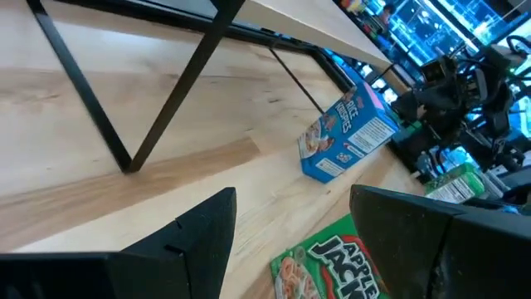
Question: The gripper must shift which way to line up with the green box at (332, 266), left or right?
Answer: Confirmed: right.

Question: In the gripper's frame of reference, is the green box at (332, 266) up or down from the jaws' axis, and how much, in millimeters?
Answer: Move the gripper 82 mm down.

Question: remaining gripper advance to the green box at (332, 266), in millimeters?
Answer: Approx. 51 mm.

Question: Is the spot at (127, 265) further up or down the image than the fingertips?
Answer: In the image, the spot at (127, 265) appears further down.

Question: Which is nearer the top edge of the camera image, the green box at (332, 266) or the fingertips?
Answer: The fingertips are nearer the top of the camera image than the green box at (332, 266).

